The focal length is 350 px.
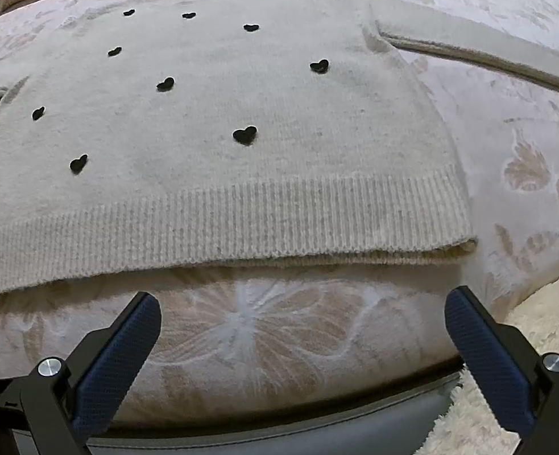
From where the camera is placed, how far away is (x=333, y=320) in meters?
0.221

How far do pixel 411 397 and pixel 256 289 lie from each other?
0.131 metres

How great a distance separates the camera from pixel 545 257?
0.237 meters

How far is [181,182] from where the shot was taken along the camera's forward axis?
10.96 inches

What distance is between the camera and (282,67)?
1.187 feet

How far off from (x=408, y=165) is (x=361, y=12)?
0.315 m

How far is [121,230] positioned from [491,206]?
304mm

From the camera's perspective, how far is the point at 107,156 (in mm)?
300

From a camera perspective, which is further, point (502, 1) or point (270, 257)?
point (502, 1)

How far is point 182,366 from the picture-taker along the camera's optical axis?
20.9cm

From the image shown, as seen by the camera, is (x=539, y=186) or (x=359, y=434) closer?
(x=359, y=434)

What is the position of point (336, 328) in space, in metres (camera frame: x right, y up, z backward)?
(0.036, -0.066, -0.219)

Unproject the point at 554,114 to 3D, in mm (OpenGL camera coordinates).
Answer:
(351, 136, -330)

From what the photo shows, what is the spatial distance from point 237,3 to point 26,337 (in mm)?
525

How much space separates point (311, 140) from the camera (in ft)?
0.987

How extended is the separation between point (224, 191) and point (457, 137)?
22.6 cm

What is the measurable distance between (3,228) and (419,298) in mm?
359

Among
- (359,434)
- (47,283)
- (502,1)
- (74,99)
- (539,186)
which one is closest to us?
(359,434)

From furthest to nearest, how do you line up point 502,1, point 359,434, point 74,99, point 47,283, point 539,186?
point 502,1
point 74,99
point 539,186
point 47,283
point 359,434

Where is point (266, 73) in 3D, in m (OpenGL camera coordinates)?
(-0.015, 0.166, -0.356)

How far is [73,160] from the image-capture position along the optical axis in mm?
296

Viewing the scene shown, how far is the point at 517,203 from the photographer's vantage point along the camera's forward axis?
261 mm

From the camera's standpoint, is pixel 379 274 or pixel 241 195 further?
pixel 241 195
